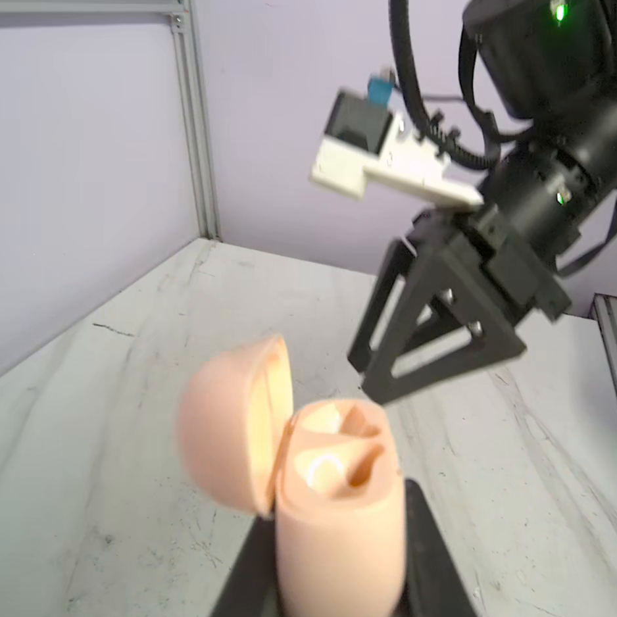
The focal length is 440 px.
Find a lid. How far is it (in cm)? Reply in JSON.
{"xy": [236, 399], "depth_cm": 7.1}
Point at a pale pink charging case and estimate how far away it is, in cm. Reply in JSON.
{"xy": [311, 468], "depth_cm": 7.0}
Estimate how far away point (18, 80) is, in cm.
52.3
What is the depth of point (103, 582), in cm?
35.1
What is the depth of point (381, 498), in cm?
6.6
